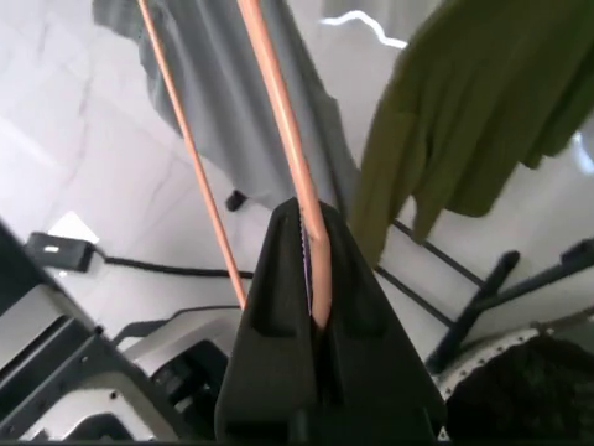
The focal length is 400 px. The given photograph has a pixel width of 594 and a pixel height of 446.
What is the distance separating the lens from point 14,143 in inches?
54.62

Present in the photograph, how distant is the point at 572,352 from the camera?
93.9 centimetres

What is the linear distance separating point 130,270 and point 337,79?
945mm

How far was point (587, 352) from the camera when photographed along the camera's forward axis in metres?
0.92

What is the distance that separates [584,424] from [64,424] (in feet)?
3.52

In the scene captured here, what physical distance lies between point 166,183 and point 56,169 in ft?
1.36

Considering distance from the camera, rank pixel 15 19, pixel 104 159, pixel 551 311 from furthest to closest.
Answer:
pixel 15 19, pixel 104 159, pixel 551 311

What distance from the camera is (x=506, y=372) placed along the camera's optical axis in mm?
1027

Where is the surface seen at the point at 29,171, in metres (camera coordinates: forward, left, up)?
(1.340, 0.946, 0.182)

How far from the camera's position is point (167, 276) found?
1.18 metres

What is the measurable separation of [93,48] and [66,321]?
150.2cm

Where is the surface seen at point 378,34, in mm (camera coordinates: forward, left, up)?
(1468, -293, 687)

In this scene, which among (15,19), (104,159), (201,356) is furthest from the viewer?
(15,19)

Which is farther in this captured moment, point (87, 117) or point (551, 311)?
point (87, 117)

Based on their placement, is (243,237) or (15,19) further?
(15,19)

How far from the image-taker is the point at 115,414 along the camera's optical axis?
0.38 metres

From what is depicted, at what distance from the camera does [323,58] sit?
1.45m

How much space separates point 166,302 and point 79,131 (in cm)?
73.5

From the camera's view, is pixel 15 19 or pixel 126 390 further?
pixel 15 19

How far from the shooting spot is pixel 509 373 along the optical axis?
3.358 ft

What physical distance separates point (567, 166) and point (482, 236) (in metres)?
0.35

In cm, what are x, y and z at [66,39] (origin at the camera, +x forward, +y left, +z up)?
(156.6, 94.8, 75.7)

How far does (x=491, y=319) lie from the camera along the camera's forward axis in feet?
3.57
